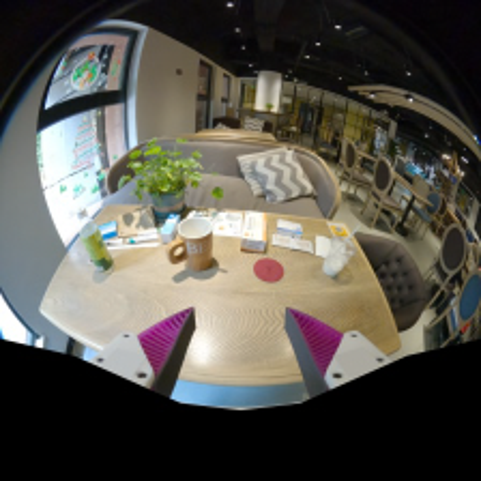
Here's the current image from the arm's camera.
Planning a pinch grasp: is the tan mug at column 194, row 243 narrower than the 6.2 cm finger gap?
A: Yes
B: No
B
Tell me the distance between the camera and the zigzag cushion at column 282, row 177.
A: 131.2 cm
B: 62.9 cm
A
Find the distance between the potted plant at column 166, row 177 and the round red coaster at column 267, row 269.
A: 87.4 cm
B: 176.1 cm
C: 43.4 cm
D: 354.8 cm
C
